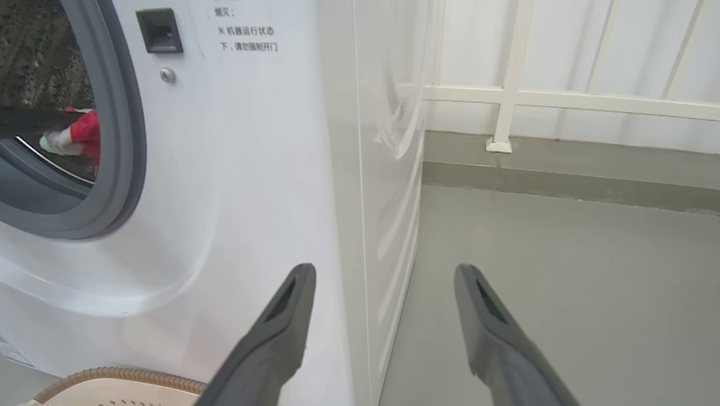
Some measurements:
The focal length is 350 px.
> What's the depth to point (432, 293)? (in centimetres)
about 66.6 centimetres
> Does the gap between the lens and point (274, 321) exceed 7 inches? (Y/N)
N
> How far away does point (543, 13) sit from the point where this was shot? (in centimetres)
about 99.1 centimetres
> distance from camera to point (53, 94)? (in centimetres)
about 55.7 centimetres
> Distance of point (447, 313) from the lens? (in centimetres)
about 61.8 centimetres
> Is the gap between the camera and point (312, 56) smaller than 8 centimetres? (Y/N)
N
